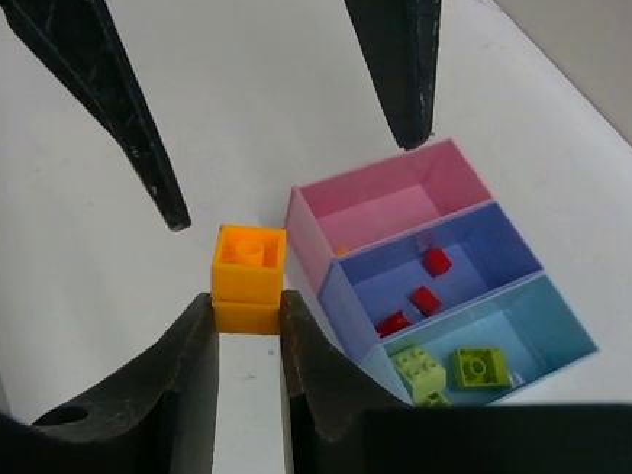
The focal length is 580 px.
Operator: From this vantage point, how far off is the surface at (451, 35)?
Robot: About 72.5 centimeters from the camera.
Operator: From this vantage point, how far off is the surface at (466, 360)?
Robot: About 50.0 centimeters from the camera.
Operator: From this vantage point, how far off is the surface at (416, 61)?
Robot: About 14.2 centimeters from the camera.
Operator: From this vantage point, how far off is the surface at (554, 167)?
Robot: About 64.4 centimeters from the camera.
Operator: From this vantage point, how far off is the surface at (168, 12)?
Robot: About 66.3 centimeters from the camera.
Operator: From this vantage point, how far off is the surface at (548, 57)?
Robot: About 73.2 centimeters from the camera.
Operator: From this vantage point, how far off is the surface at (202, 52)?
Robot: Close to 64.0 centimeters.
